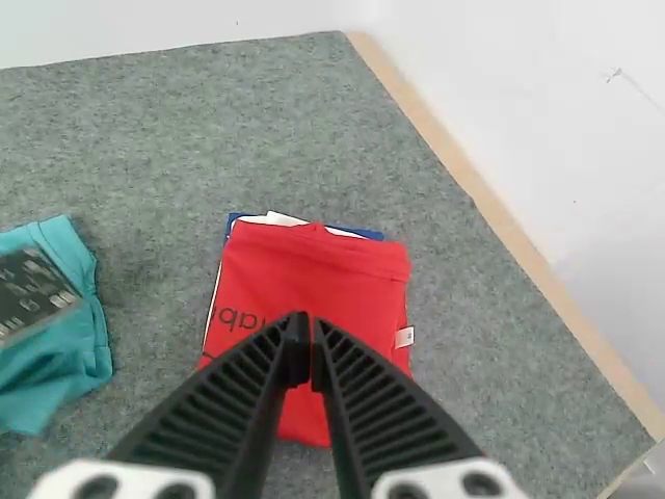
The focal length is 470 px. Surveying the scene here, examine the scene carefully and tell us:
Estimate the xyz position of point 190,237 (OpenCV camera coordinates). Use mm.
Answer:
(-136, -11, 416)

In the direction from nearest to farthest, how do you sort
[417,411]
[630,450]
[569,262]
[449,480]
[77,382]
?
[449,480] < [417,411] < [77,382] < [630,450] < [569,262]

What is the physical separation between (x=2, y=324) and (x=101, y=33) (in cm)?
40.3

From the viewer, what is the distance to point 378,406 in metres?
0.096

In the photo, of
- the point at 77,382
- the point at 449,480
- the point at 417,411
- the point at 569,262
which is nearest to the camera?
the point at 449,480

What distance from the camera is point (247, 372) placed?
4.33 inches

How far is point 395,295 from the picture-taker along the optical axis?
0.373 metres

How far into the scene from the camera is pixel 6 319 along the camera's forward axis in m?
0.186

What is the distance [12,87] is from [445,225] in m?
0.448

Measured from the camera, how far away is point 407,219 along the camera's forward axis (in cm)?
49.7

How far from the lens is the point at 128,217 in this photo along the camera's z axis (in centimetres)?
40.9

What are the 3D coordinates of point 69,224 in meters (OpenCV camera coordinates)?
(-0.215, -0.020, 0.367)

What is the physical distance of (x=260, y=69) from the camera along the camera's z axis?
554 mm

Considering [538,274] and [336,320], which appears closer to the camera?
[336,320]

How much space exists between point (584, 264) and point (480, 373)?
0.179 metres

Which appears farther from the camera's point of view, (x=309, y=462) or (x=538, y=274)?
(x=538, y=274)

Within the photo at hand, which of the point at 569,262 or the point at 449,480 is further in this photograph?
the point at 569,262

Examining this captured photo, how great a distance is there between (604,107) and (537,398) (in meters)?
0.275

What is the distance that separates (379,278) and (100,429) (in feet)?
0.744

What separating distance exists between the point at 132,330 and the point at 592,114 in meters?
0.448

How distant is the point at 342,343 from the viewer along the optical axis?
0.119 meters

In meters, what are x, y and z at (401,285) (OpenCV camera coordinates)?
(0.046, 0.028, 0.377)

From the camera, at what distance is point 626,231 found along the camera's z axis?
45.4cm
